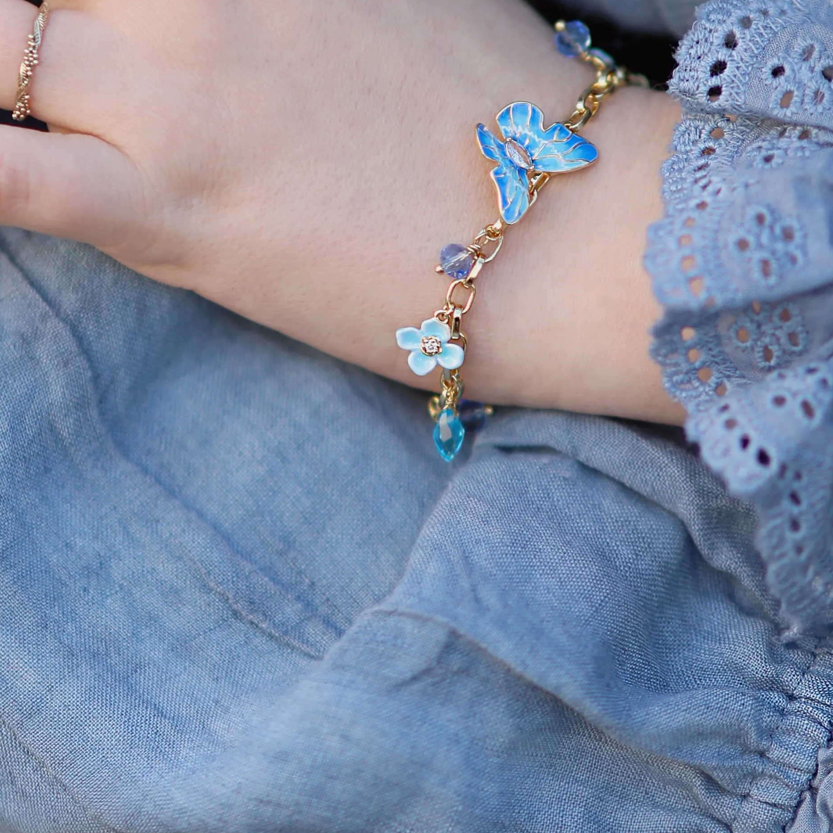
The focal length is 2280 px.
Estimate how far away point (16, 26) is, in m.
0.369
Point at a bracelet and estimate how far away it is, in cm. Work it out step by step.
Location: (516, 192)
Edge pixels: (432, 434), (589, 32)
Apparent size = √((589 − 432)² + (434 − 32)²) = 432 px
Actual size ≈ 7.1 cm
Depth = focal length × actual size ÷ apparent size = 2280 × 7.1 ÷ 432 = 37.5 cm
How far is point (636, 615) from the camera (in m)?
0.359
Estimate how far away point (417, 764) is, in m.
0.342
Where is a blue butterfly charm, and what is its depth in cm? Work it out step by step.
Location: (528, 154)
Edge pixels: (496, 188), (558, 122)
Apparent size = √((558 − 496)² + (188 − 122)²) = 91 px
Actual size ≈ 1.5 cm
Depth = focal length × actual size ÷ apparent size = 2280 × 1.5 ÷ 91 = 37.6 cm
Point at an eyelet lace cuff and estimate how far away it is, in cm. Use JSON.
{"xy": [792, 277], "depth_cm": 34.0}
